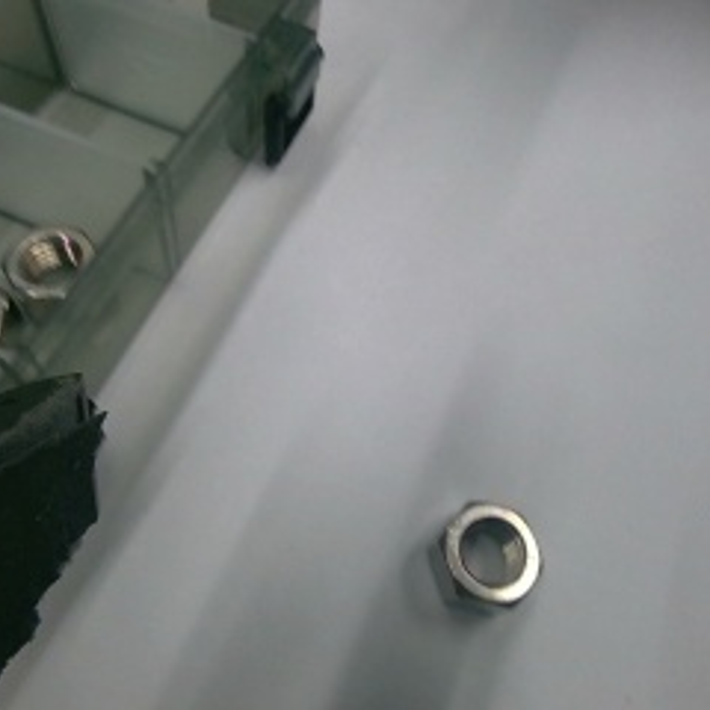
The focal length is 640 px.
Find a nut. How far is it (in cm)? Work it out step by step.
Location: (486, 554)
Endpoints: (486, 504), (486, 607)
Apparent size = 607 - 504 = 103 px
Real size ≈ 2.1 cm
Distance = focal length · real size / apparent size = 640 · 2.1 / 103 = 13.0 cm
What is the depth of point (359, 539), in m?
0.147
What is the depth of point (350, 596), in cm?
14.1
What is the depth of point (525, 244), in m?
0.193
